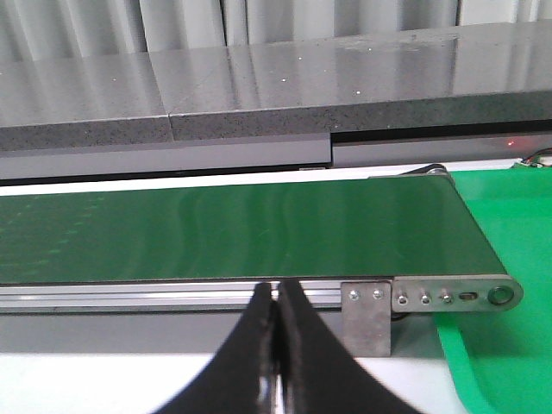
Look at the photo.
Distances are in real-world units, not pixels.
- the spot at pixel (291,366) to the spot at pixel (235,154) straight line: 55 cm
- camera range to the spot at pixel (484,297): 28 cm
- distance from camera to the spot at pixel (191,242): 35 cm
